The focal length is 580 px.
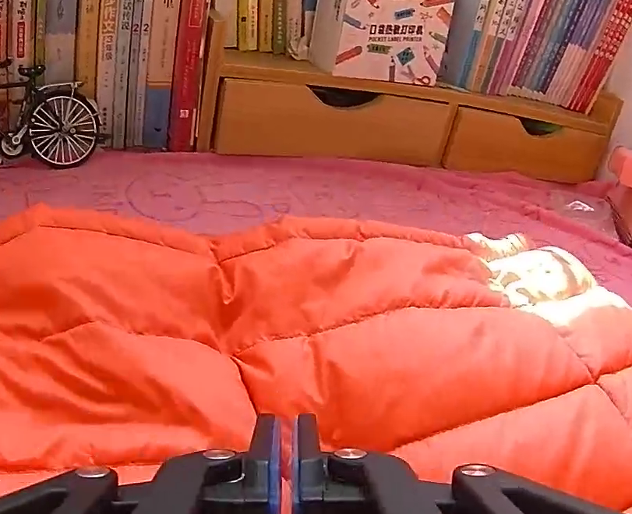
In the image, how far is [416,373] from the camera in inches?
8.13

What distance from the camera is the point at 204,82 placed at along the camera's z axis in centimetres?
46.8

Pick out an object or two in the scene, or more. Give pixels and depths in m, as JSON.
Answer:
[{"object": "orange jacket", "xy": [154, 359], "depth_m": 0.193}]

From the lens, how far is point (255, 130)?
1.624ft

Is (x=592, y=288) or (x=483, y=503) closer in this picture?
(x=483, y=503)

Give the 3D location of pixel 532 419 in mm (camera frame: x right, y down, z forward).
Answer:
(81, 59, 200)

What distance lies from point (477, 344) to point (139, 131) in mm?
383

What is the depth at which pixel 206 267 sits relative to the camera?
24.2 centimetres

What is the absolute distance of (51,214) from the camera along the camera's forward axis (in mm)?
223

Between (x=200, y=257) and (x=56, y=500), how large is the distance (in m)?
0.17

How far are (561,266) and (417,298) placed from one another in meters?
0.10

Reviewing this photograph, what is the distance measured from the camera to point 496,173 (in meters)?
0.60

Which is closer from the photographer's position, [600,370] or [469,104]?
[600,370]

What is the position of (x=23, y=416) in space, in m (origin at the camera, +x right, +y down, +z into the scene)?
(-0.093, 0.050, 0.164)

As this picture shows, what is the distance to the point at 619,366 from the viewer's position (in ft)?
0.77

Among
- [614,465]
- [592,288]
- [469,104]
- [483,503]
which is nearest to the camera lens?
[483,503]

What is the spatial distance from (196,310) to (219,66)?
11.73 inches

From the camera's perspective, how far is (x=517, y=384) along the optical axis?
0.21 meters
